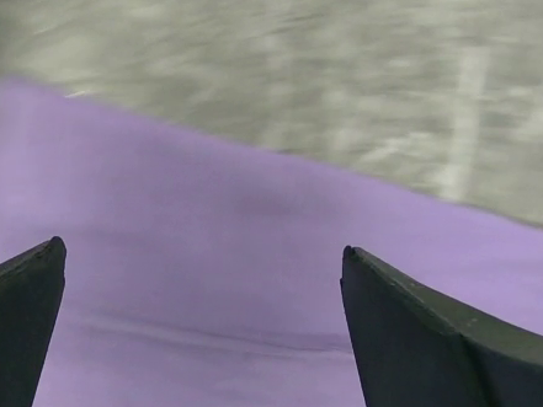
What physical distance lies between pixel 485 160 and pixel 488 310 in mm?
96

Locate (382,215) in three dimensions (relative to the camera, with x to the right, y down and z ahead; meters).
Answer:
(0.065, 0.007, 0.295)

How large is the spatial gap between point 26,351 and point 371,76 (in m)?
0.235

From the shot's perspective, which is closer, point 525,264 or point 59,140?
point 59,140

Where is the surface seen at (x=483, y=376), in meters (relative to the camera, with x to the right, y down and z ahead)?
(0.030, 0.025, 0.072)

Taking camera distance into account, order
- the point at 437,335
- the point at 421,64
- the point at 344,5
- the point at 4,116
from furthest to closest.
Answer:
1. the point at 421,64
2. the point at 344,5
3. the point at 4,116
4. the point at 437,335

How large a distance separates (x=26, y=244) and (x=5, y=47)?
0.319 feet

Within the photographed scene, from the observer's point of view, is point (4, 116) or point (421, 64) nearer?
point (4, 116)

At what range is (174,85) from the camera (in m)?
0.248

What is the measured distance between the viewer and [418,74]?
0.295 meters

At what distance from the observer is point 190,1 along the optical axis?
247 mm

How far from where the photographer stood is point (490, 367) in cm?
7.0

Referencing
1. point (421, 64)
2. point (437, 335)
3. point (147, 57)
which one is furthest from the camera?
point (421, 64)

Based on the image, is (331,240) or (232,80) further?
(331,240)

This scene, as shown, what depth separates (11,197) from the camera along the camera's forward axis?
22.6 centimetres

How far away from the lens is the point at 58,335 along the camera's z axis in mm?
240

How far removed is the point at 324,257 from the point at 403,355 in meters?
0.184

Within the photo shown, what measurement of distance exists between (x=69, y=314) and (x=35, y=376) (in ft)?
0.420

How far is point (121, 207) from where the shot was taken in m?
0.245

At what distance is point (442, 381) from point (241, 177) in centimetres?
19.1

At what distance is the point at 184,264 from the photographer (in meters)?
0.258

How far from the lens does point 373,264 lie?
0.126 m

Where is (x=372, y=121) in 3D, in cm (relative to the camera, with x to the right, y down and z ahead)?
(5.8, -4.8, 28.8)
